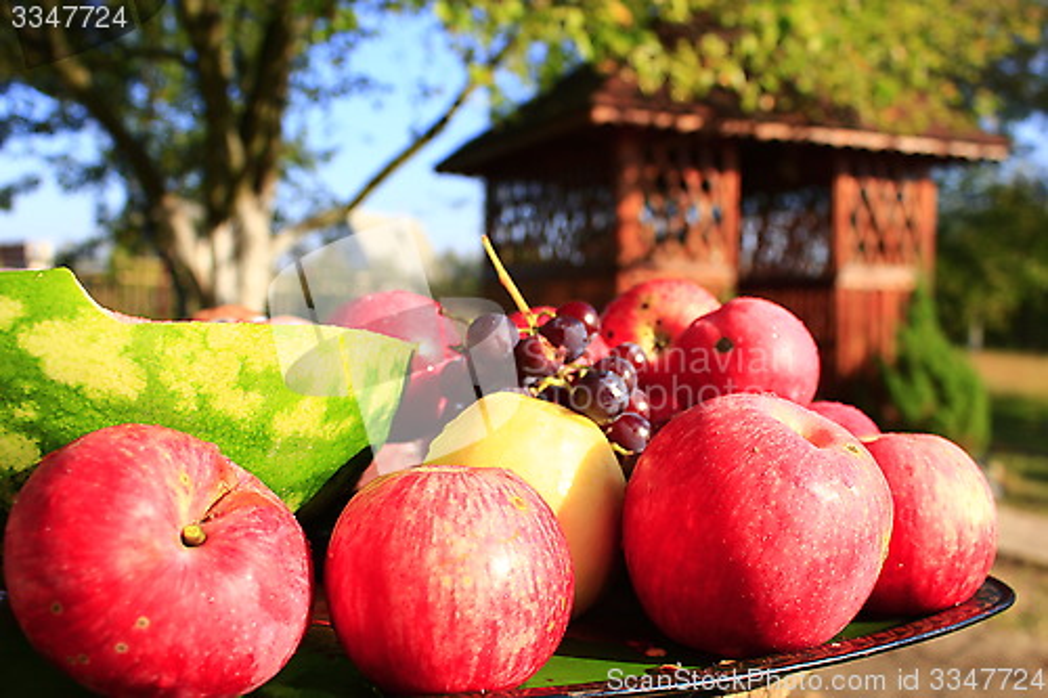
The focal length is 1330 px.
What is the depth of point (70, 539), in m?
0.393
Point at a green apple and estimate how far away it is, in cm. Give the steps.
Pixel: (548, 472)
Edges: (478, 401), (617, 554)
Size in the image = sqrt((617 - 478)^2 + (554 - 401)^2) = 207 px
Actual size: about 6.7 cm
Distance from the camera = focal length * actual size / size in the image = 1330 * 6.7 / 207 = 43.0 cm
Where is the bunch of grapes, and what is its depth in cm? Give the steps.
Pixel: (573, 369)
Edges: (481, 315), (650, 426)
Size in the image = sqrt((650 - 481)^2 + (426 - 315)^2) = 202 px
Actual size: about 6.8 cm
Distance from the camera = focal length * actual size / size in the image = 1330 * 6.8 / 202 = 44.8 cm
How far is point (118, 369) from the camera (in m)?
0.414
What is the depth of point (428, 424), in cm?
44.6
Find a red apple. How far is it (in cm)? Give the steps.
Pixel: (755, 527)
Edges: (627, 562), (887, 489)
Size in the image = sqrt((887 - 627)^2 + (562 - 489)^2) = 270 px
Actual size: about 8.5 cm
Distance from the camera = focal length * actual size / size in the image = 1330 * 8.5 / 270 = 41.9 cm
